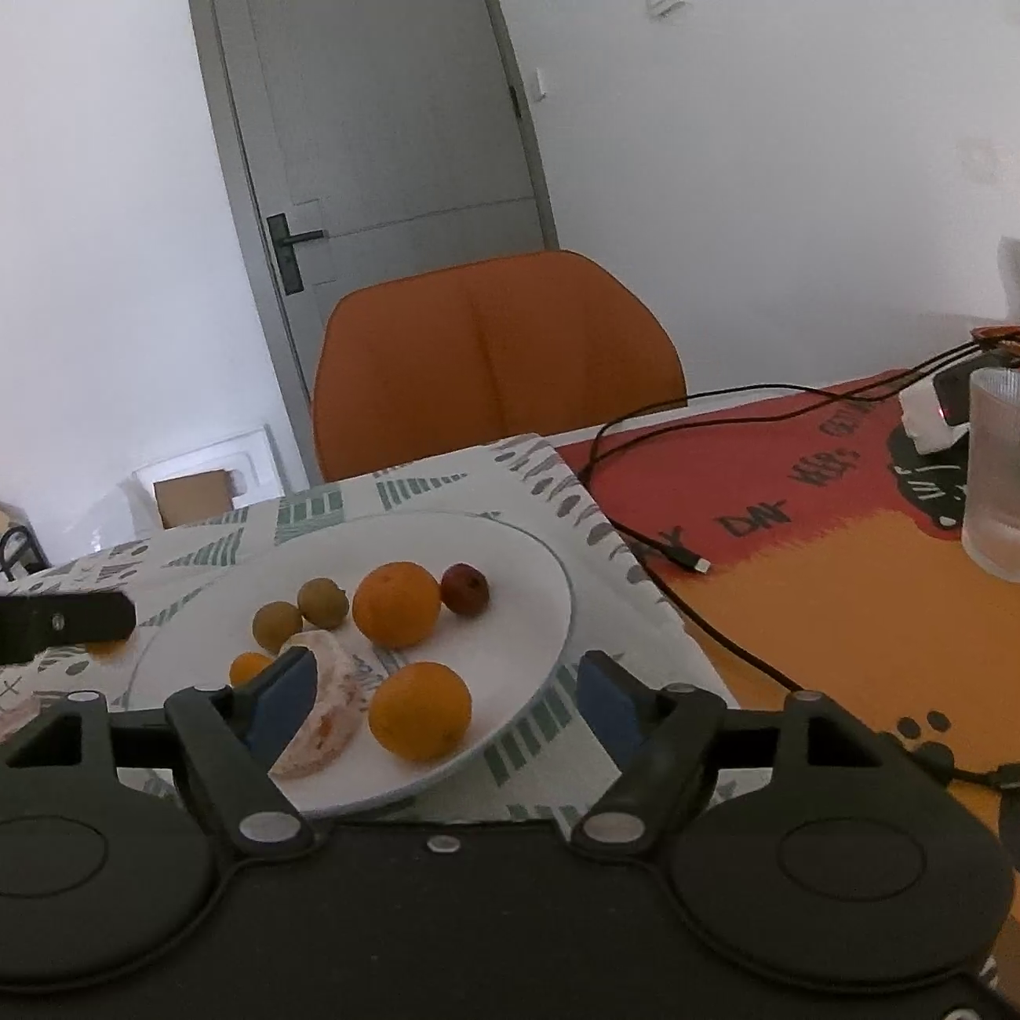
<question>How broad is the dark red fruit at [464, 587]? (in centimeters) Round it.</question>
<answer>About 3 centimeters</answer>
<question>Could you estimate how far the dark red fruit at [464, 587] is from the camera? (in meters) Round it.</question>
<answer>About 0.29 meters</answer>
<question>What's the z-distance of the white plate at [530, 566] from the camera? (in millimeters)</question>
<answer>About 278 millimeters</answer>
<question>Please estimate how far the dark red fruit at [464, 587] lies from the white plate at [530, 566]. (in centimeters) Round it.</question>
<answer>About 3 centimeters</answer>
